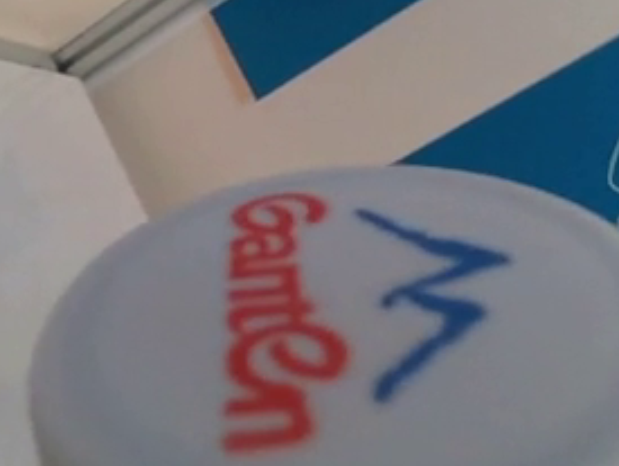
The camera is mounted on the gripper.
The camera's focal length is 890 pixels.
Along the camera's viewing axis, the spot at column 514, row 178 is 74.3 cm out.
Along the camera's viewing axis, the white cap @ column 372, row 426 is 6.9 cm out.
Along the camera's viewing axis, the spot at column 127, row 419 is 7.1 cm out.
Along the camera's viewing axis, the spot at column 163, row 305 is 8.2 cm out.
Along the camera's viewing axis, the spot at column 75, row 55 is 81.9 cm out.
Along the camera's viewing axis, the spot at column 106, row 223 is 70.9 cm out.
